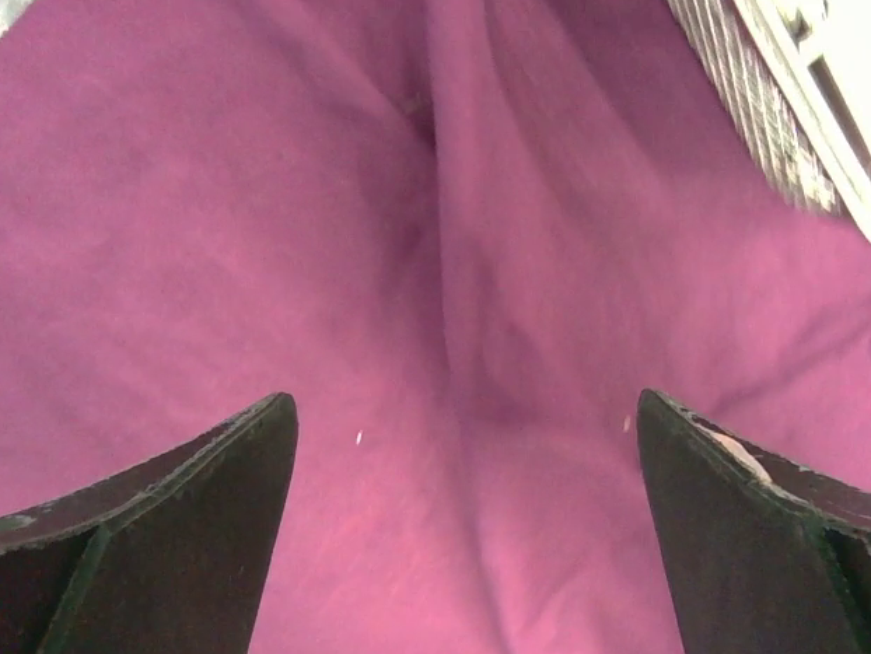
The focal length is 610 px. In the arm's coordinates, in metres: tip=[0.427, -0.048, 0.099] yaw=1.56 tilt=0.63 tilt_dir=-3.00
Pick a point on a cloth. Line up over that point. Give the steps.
Cloth: pixel (402, 206)
Going straight down, the gripper lands at: (489, 325)
Offset right in the image ~ -0.030 m
Offset up in the image ~ 0.044 m
Image right, in the arm's axes = (cos(yaw), sin(yaw)) = (cos(1.56), sin(1.56)) = (0.011, 1.000)
Image up, in the arm's axes = (-sin(yaw), cos(yaw)) = (-1.000, 0.011)
Move = offset right * image right + offset up * image up = -0.030 * (0.011, 1.000) + 0.044 * (-1.000, 0.011) = (-0.044, -0.030) m
New position = tip + move = (0.427, -0.048) + (-0.044, -0.030) = (0.383, -0.078) m
Length of the move = sqrt((-0.044)**2 + (-0.030)**2) = 0.053 m
Already lined up (within 0.02 m)? 0.053 >= 0.02, so no
